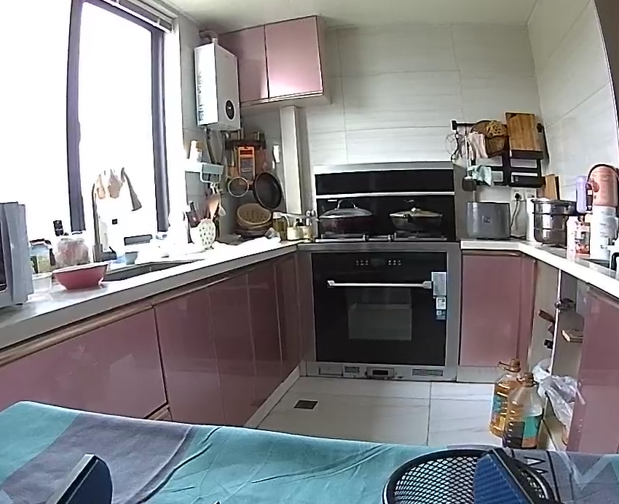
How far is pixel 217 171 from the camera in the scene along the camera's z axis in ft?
8.79

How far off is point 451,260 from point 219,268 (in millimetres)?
1311

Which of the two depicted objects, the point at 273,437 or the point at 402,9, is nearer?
the point at 273,437

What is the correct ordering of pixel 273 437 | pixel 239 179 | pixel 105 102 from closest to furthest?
pixel 273 437 < pixel 105 102 < pixel 239 179

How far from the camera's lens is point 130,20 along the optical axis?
7.000 feet

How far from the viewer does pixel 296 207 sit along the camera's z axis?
10.086 ft

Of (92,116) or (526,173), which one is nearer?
(92,116)

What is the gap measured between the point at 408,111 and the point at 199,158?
55.33 inches

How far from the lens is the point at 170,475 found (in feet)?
1.18

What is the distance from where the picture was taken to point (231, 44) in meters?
2.84

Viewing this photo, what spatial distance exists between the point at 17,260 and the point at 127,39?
5.819ft

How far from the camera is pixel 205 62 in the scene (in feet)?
8.36

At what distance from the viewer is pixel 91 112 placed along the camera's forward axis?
1896mm

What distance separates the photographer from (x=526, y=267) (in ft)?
7.08

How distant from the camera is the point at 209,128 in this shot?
2680 millimetres

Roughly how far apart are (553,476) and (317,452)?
8.72 inches

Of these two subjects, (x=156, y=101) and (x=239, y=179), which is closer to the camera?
(x=156, y=101)

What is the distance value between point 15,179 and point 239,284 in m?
1.03

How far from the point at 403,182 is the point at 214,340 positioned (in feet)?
5.68

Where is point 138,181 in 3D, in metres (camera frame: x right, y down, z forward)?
(-0.918, -0.405, 2.294)

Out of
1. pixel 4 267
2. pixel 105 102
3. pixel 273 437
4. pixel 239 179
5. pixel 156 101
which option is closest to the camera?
pixel 273 437

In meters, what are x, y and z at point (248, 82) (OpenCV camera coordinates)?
(-0.390, -1.153, 2.844)

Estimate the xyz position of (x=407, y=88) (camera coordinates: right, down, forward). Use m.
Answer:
(0.664, -1.133, 2.877)
